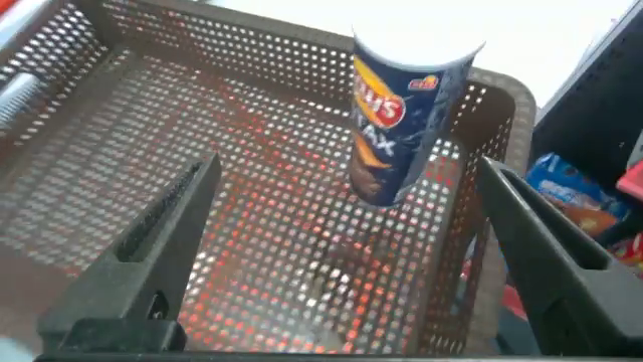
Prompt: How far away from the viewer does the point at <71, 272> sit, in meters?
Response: 0.321

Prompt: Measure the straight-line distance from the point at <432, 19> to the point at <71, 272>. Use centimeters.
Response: 38.0

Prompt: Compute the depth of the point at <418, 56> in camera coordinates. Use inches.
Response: 6.2

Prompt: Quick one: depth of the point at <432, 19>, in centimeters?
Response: 16.1

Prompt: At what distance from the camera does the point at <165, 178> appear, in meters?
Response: 0.363

